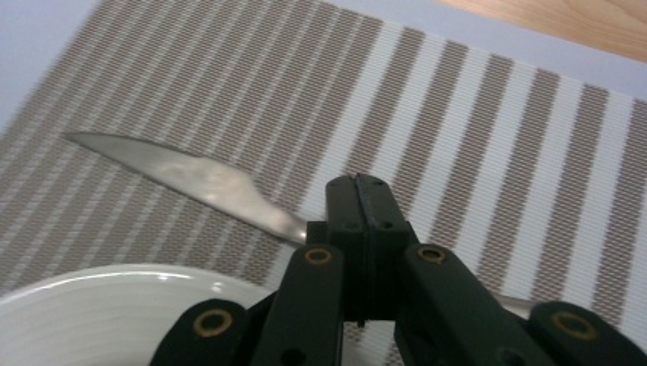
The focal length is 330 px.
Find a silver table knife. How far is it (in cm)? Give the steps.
Pixel: (199, 177)
Opposite edges: (183, 193), (199, 157)
Span in the image = sqrt((199 - 183)^2 + (193 - 157)^2) = 39 px
Real span: about 1.8 cm
Distance = focal length * real span / span in the image = 330 * 1.8 / 39 = 15.2 cm
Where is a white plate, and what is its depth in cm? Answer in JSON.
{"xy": [98, 304], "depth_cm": 10.6}
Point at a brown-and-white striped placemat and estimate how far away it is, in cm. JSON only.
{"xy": [489, 115], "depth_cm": 15.6}
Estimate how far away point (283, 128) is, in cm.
15.9
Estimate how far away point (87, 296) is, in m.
0.106
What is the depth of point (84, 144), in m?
0.160
